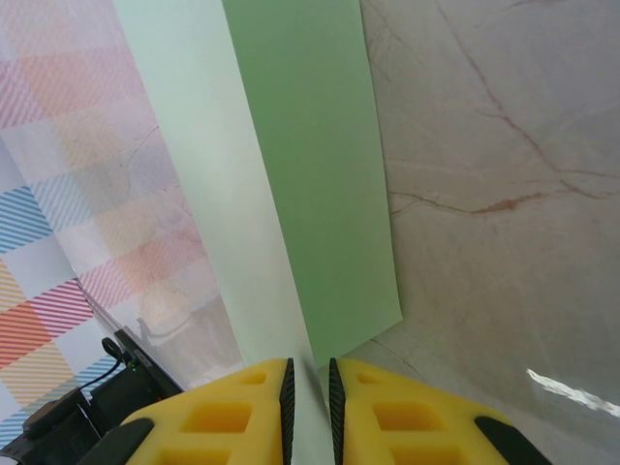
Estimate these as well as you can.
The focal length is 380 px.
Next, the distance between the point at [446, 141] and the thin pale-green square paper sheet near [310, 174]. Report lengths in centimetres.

2.6 centimetres

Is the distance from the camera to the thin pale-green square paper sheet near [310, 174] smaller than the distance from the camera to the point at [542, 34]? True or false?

false

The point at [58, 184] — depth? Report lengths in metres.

0.370 metres

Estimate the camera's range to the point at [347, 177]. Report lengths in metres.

0.078 metres

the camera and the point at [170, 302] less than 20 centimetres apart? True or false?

false

